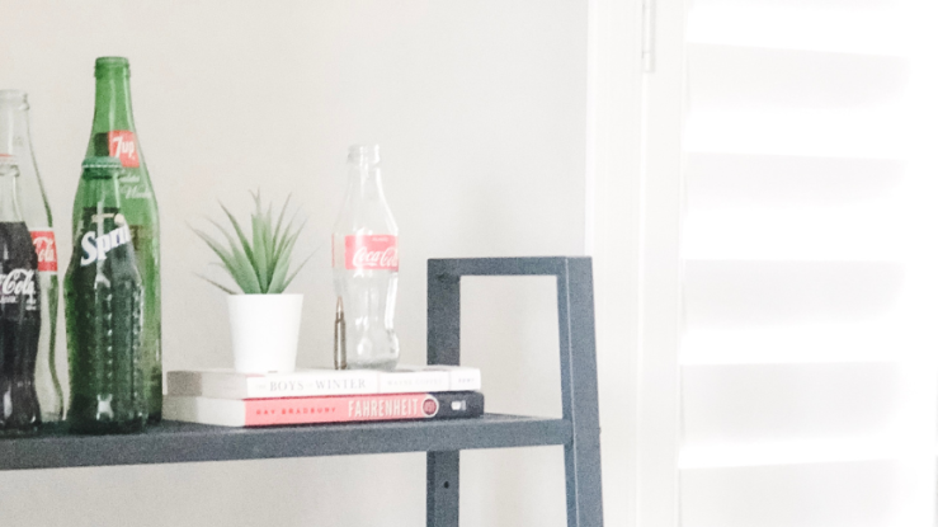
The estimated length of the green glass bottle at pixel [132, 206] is 0.3 m.
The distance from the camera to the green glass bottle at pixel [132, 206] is 1.7 m.
